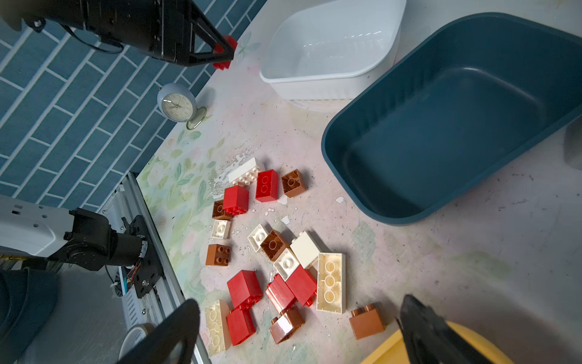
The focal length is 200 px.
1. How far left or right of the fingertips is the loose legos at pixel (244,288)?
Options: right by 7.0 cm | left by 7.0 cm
left by 7.0 cm
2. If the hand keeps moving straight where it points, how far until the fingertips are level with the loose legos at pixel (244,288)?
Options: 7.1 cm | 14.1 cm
14.1 cm
